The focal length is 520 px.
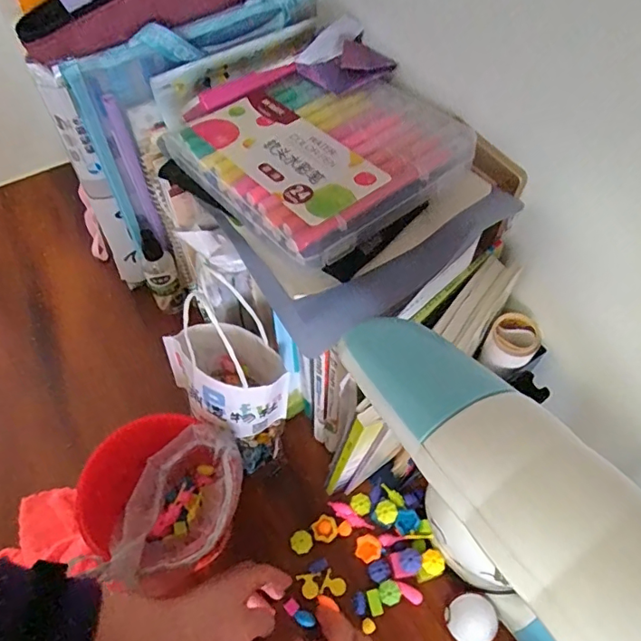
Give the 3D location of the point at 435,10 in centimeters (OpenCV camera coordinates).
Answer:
(13.3, -35.9, 60.3)

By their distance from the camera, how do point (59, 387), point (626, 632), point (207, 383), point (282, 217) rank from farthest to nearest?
point (59, 387) > point (207, 383) > point (282, 217) > point (626, 632)

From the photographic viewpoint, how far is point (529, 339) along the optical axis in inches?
17.35

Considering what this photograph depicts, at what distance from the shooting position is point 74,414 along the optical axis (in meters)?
0.68

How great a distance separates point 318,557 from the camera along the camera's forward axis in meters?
0.54

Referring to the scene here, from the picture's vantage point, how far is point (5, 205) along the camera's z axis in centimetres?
81.5

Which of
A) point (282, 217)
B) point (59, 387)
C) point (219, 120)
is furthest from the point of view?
point (59, 387)

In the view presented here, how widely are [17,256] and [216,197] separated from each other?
1.656 feet

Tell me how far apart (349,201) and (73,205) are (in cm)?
58.3

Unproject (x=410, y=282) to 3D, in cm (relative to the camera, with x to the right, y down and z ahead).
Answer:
(6.5, -2.8, 37.8)

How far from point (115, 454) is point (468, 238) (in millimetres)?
366

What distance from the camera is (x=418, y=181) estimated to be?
0.38 meters

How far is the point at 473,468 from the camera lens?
213 millimetres

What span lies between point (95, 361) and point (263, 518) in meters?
0.31

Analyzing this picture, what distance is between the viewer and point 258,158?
0.39m

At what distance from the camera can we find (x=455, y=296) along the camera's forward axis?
410mm

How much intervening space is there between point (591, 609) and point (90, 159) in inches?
21.23

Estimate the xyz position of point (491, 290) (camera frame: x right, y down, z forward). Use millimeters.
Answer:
(135, -24, 413)

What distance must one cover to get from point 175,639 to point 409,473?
0.928ft

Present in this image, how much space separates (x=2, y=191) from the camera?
33.16 inches

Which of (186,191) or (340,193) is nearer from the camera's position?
(340,193)

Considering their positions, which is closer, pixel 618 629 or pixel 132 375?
pixel 618 629

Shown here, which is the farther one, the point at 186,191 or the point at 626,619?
the point at 186,191
